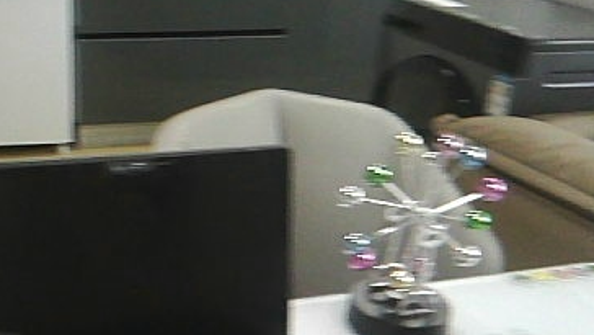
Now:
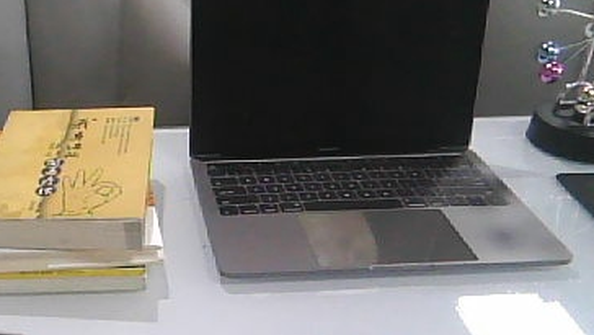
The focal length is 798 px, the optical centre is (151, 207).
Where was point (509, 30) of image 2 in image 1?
[317, 192]
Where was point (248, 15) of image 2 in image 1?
[42, 228]
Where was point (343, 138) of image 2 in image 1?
out of view
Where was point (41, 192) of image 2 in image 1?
out of view
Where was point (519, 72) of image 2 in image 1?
[331, 234]
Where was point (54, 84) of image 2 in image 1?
out of view
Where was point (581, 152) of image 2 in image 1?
out of view
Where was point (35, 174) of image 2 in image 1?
out of view
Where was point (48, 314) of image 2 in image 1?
out of view
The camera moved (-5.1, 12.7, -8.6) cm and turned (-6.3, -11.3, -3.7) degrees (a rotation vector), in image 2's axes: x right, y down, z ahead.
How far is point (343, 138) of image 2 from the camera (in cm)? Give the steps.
In image 1: out of view, so can't triangulate
Depth by eye ≈ 84.3 cm
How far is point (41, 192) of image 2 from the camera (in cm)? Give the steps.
In image 1: out of view, so can't triangulate
Depth by eye ≈ 66.3 cm
